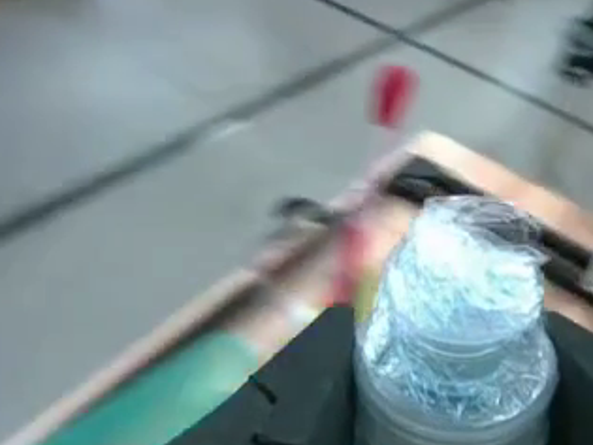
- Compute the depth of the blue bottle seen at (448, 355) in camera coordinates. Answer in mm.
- About 83 mm
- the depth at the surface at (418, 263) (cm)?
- About 8.9 cm
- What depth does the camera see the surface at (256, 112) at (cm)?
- About 247.1 cm
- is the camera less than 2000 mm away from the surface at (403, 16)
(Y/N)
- N
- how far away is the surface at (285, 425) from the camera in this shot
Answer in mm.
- About 66 mm
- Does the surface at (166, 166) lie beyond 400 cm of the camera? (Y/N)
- N
